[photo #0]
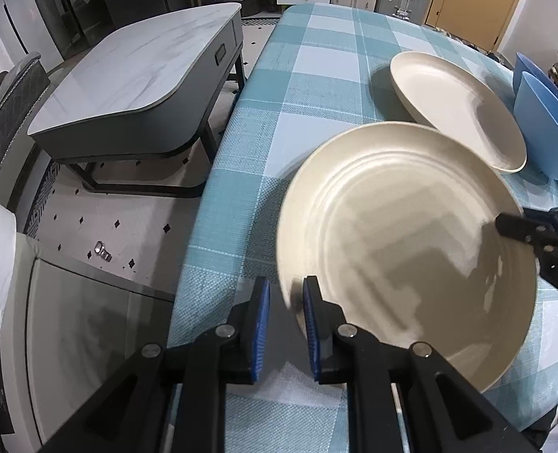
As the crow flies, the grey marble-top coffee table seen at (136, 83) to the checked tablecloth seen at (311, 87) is 40 cm.
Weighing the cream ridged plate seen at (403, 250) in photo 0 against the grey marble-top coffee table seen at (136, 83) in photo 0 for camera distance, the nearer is the cream ridged plate.
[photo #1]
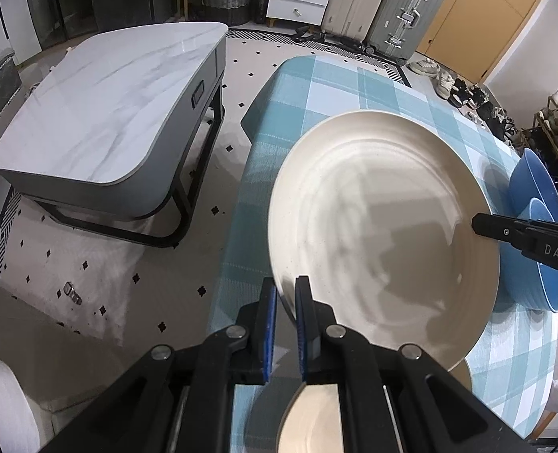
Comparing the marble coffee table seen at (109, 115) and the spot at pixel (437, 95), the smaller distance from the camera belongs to the marble coffee table seen at (109, 115).
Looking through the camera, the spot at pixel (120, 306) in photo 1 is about 55 cm away.
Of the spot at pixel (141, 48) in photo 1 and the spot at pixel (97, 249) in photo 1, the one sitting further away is the spot at pixel (97, 249) in photo 1.
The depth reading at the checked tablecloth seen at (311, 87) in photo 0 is 22 cm.
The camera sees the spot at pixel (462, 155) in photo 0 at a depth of 15 cm.
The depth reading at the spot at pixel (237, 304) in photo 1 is 19 cm.
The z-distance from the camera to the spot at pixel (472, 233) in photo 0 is 15 cm.
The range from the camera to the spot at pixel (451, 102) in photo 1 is 122 cm.
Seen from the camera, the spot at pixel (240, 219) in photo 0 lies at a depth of 17 cm.
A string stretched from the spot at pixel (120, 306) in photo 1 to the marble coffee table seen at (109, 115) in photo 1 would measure 48 cm.
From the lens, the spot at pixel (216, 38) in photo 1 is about 49 cm away.
